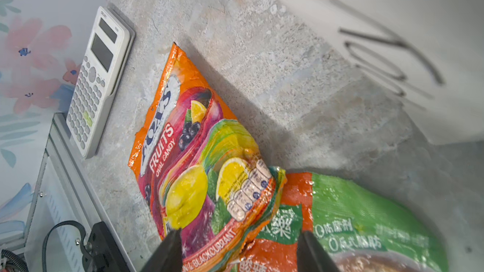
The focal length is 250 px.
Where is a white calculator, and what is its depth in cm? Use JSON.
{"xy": [113, 36], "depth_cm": 28.3}
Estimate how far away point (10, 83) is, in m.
0.36
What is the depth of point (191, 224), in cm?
17.0
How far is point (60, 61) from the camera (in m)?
0.39
